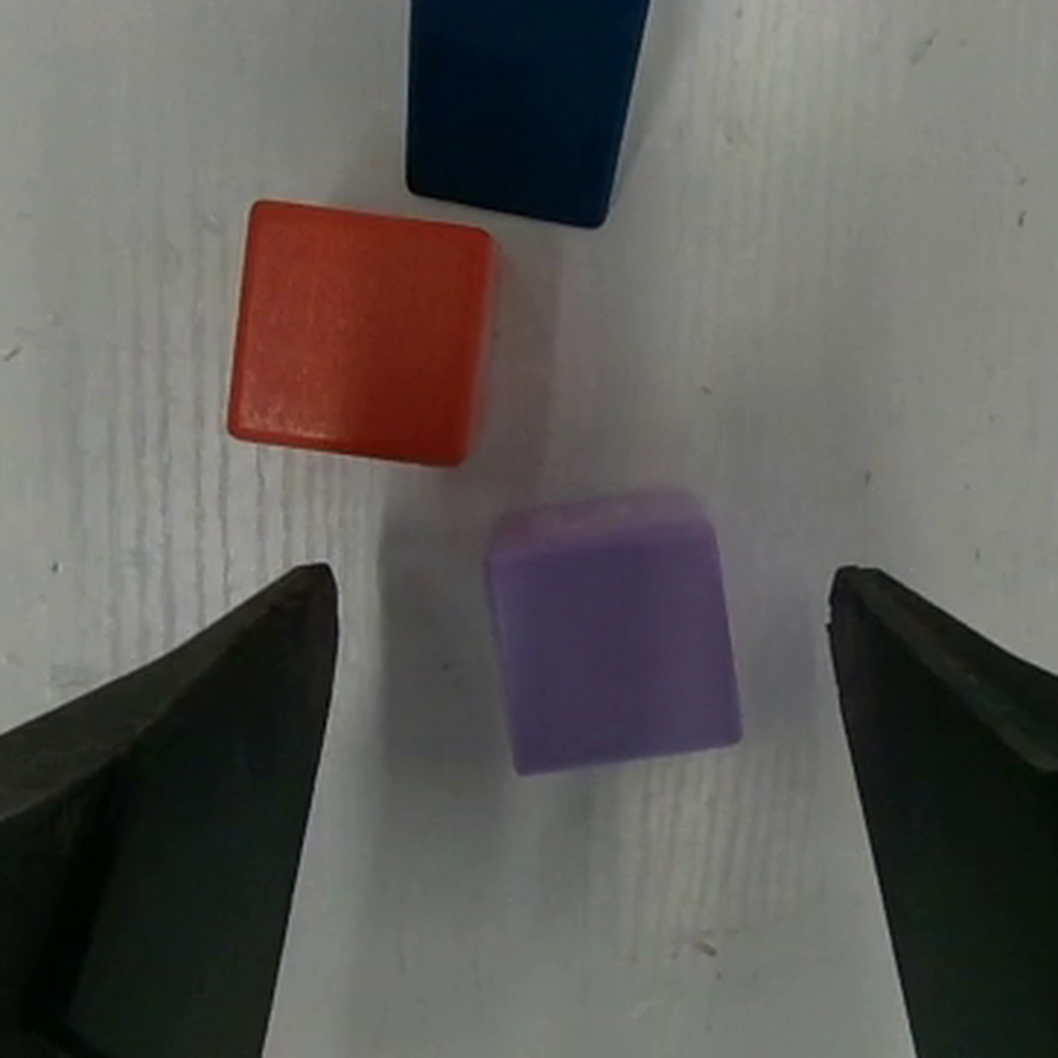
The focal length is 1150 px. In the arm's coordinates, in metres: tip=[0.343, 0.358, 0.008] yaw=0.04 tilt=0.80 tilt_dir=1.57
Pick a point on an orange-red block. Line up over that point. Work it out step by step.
Orange-red block: at (365, 307)
Where the gripper would land: (595, 564)
Offset right in the image: about -0.028 m
Offset up in the image: about 0.033 m
Image right, in the arm's axes = (cos(yaw), sin(yaw)) = (cos(0.04), sin(0.04)) = (0.999, 0.040)
Image up, in the arm's axes = (-sin(yaw), cos(yaw)) = (-0.040, 0.999)
Move = offset right * image right + offset up * image up = -0.028 * (0.999, 0.040) + 0.033 * (-0.040, 0.999) = (-0.029, 0.032) m
Target = tip + move = (0.343, 0.358) + (-0.029, 0.032) = (0.314, 0.390) m
Distance to move = sqrt((-0.029)^2 + 0.032^2) = 0.043 m
Lined up to begin with (within 0.02 m)? 0.043 >= 0.02, so no
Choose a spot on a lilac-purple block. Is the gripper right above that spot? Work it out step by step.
Lilac-purple block: at (613, 628)
Where the gripper would land: (595, 564)
Offset right in the image: about 0.002 m
Offset up in the image: about -0.005 m
Image right, in the arm's axes = (cos(yaw), sin(yaw)) = (cos(0.04), sin(0.04)) = (0.999, 0.040)
Image up, in the arm's axes = (-sin(yaw), cos(yaw)) = (-0.040, 0.999)
Move = offset right * image right + offset up * image up = 0.002 * (0.999, 0.040) + (-0.005) * (-0.040, 0.999) = (0.002, -0.005) m
Target = tip + move = (0.343, 0.358) + (0.002, -0.005) = (0.345, 0.353) m
Distance to move = sqrt(0.002^2 + (-0.005)^2) = 0.005 m
Lined up (within 0.02 m)? 0.005 < 0.02, so yes
